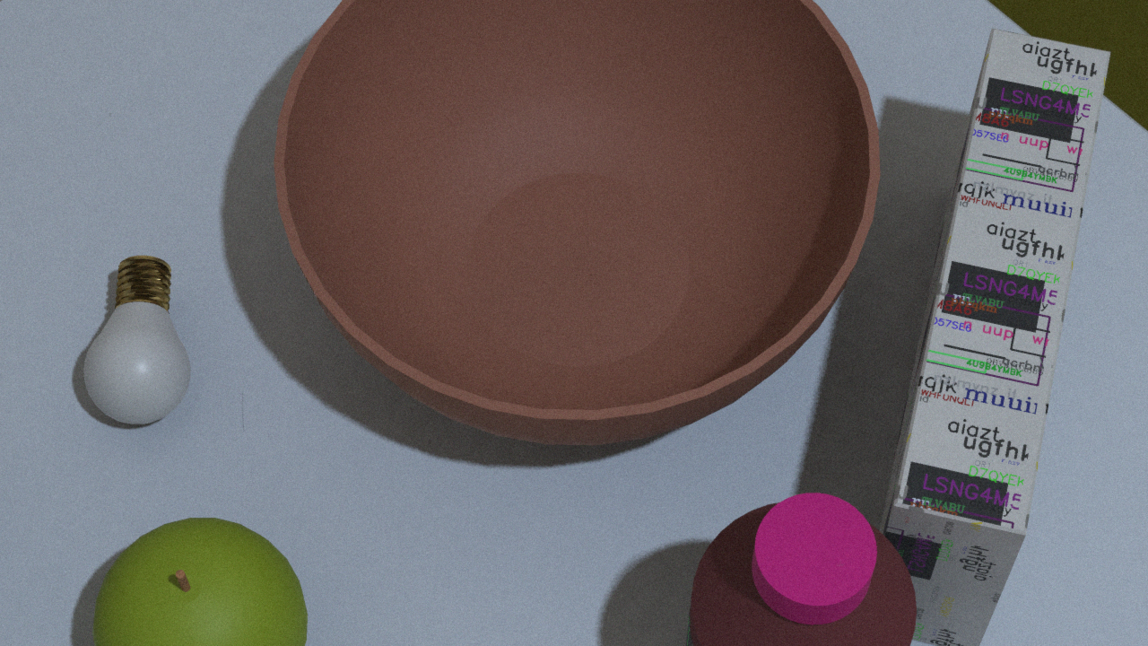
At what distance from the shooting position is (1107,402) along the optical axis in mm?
729

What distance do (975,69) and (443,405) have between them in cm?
24.2

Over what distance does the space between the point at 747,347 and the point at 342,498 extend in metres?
0.132

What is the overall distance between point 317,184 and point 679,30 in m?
0.129

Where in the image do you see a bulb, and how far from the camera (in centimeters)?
(138, 348), 70.5 centimeters

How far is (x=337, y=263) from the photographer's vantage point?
2.334 ft

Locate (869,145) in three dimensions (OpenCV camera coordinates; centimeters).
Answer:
(8.7, -5.2, 68.4)

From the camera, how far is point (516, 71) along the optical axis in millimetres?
761

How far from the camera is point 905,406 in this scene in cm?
72.2

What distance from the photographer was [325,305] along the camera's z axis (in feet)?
2.169

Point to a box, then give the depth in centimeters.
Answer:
(993, 331), 63.8 centimeters

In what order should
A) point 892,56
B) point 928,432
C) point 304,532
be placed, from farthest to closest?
point 892,56 → point 304,532 → point 928,432

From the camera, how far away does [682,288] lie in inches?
29.33

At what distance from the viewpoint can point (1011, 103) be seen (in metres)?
0.673

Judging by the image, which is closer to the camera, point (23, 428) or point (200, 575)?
point (200, 575)

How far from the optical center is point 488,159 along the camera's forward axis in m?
0.764

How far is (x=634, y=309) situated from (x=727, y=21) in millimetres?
96

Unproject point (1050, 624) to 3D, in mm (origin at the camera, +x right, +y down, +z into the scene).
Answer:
(142, 90, 695)

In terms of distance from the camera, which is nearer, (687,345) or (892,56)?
(687,345)
